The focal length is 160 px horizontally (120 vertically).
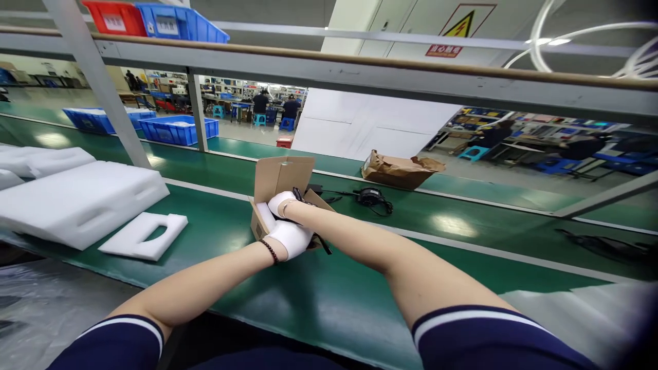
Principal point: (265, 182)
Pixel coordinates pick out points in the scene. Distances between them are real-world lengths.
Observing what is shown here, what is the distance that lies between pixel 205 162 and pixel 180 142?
0.252 metres

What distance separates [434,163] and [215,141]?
5.175 feet

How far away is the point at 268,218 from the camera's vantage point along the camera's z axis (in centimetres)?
39.9

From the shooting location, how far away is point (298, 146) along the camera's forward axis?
6.517 ft

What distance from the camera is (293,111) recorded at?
15.085 feet

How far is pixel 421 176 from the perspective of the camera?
2.767 feet

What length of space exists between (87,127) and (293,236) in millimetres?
1731

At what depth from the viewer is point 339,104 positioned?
1.566 meters

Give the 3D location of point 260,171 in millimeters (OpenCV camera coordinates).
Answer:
(-13, -34, 378)

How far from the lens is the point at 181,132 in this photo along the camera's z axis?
1050 mm

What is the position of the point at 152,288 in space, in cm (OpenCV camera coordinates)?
(-16.6, 20.7, 23.3)

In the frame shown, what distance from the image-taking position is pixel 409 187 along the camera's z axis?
88.4 cm

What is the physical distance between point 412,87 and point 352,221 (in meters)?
0.387

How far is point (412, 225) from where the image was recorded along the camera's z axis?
2.073 ft

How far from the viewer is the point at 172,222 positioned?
1.527ft

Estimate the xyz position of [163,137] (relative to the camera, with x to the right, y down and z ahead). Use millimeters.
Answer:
(-714, -412, 1111)
